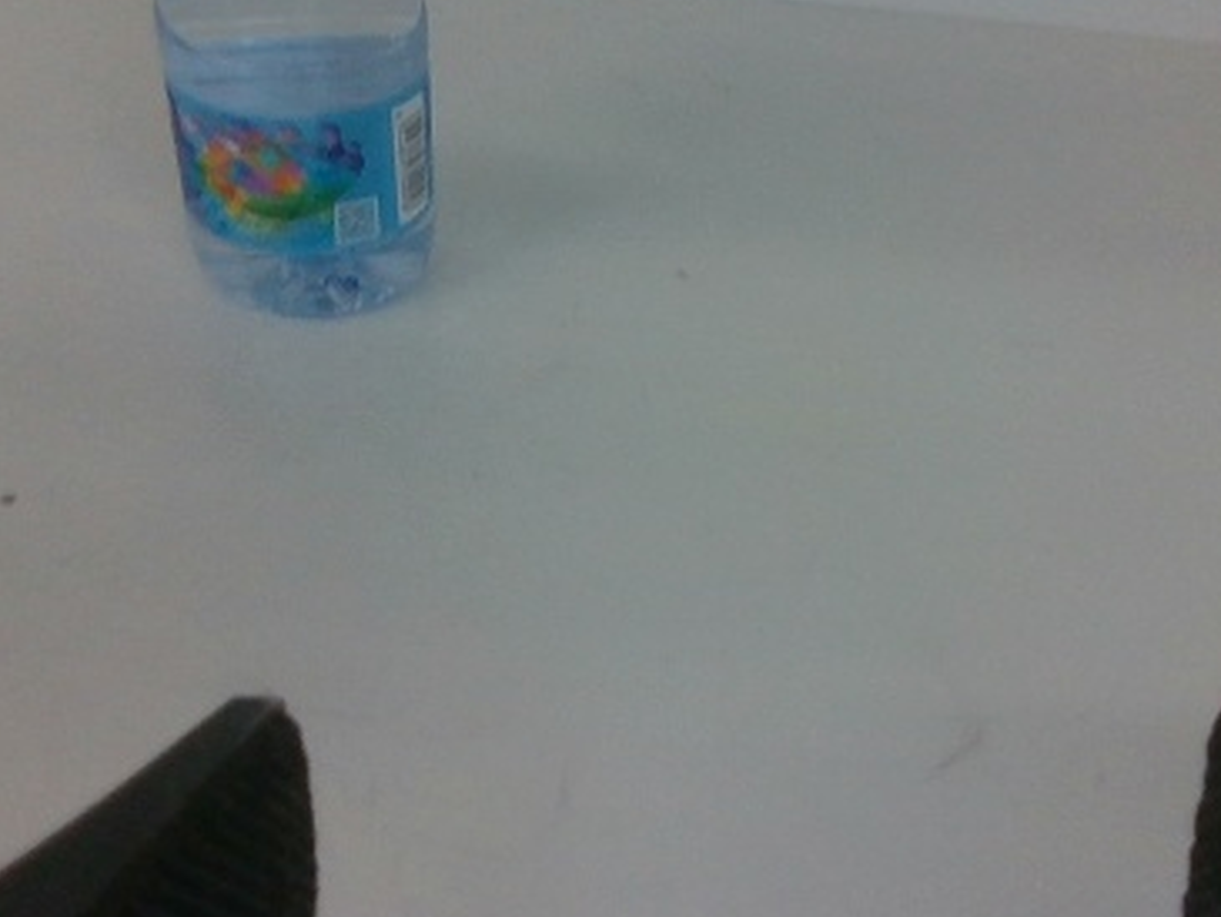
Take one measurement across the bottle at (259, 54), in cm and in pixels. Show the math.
Real size ≈ 6.2 cm
Endpoints: (165, 58), (426, 49)
Apparent size = √((426 − 165)² + (58 − 49)²) = 261 px
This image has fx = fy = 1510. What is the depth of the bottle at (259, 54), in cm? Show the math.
Distance = focal length × real size / apparent size = 1510 × 6.2 / 261 = 35.9 cm
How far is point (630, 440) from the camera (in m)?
0.375
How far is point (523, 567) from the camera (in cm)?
33.5
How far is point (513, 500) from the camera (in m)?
0.353
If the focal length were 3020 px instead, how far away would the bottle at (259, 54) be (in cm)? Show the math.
Distance = focal length × real size / apparent size = 3020 × 6.2 / 261 = 71.7 cm
